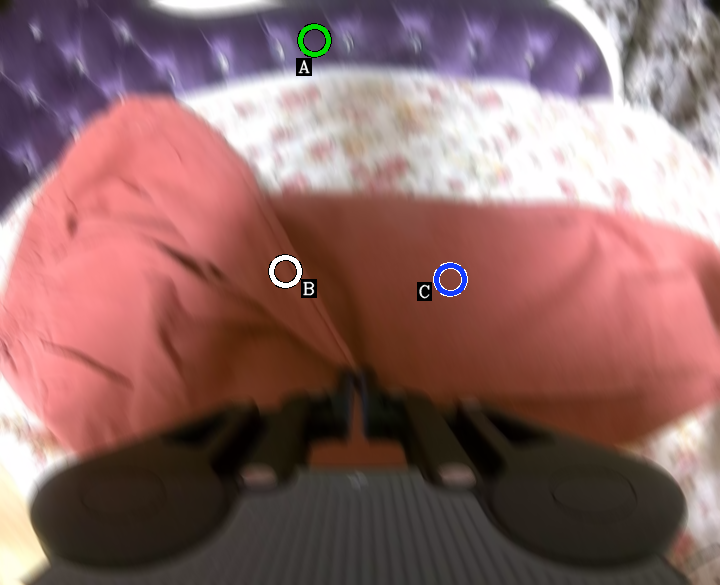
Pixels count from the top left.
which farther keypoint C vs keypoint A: keypoint A
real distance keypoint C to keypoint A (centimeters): 46
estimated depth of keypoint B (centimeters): 16
